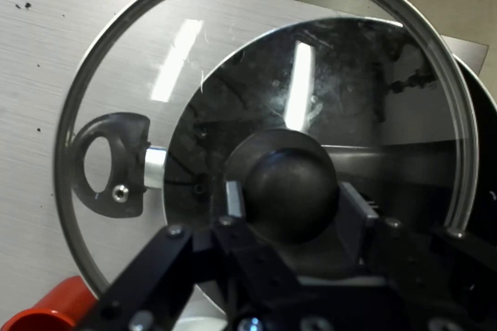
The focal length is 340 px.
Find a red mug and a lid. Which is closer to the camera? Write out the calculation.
Red mug: at (55, 314), depth ≈ 31.1 cm
Lid: at (221, 72), depth ≈ 19.9 cm
Compare the depths: 19.9 < 31.1
Closer to the camera: lid
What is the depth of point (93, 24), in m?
0.35
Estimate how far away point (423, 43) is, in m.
0.20
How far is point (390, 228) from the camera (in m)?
0.12
